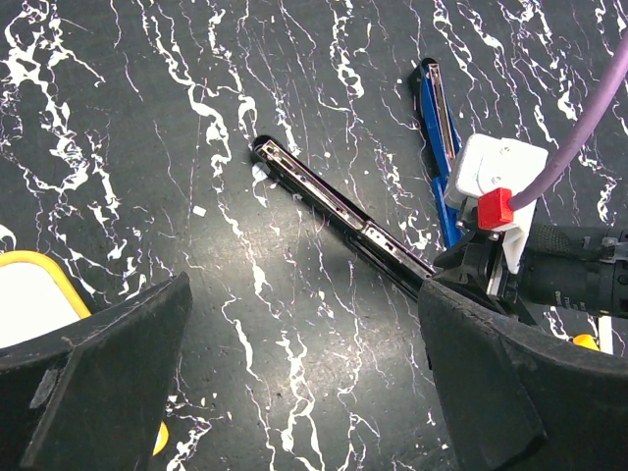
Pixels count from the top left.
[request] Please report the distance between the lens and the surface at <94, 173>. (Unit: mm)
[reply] 365
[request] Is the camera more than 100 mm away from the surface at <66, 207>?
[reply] yes
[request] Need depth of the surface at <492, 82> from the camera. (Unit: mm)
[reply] 499
